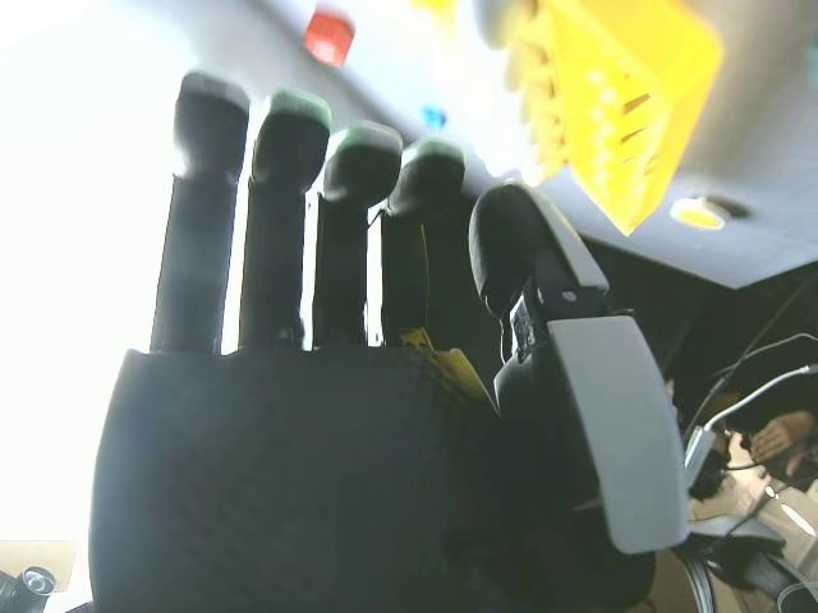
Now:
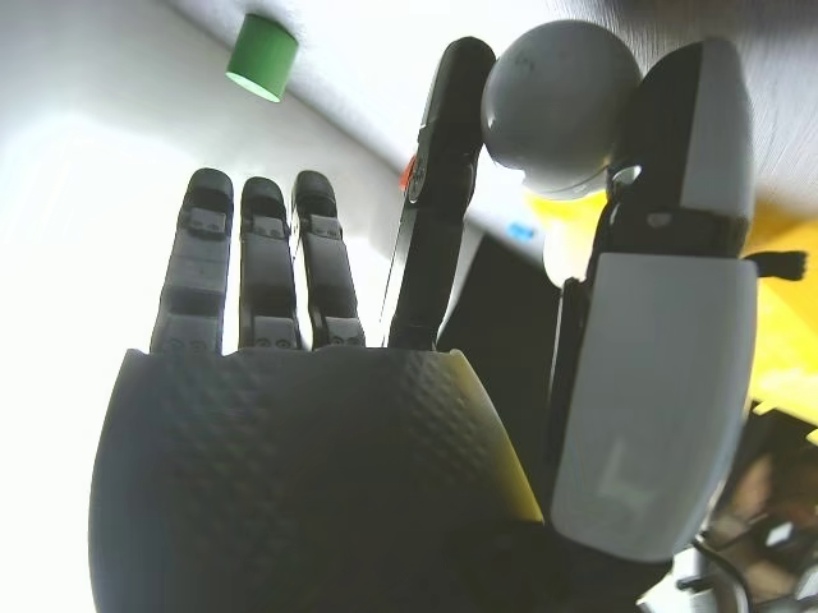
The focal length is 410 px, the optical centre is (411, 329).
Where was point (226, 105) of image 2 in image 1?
out of view
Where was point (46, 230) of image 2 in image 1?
out of view
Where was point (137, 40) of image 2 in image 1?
out of view
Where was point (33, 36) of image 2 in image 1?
out of view
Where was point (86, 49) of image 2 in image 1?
out of view
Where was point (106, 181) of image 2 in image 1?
out of view
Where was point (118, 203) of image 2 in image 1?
out of view
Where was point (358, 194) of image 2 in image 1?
[282, 55]
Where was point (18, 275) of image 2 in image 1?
out of view
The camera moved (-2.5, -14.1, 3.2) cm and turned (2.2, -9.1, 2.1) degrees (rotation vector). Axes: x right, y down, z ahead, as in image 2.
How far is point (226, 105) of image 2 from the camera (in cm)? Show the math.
In image 1: out of view, so can't triangulate
Estimated depth ≈ 33.8 cm
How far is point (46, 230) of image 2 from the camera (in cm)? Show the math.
In image 1: out of view, so can't triangulate
Estimated depth ≈ 28.1 cm
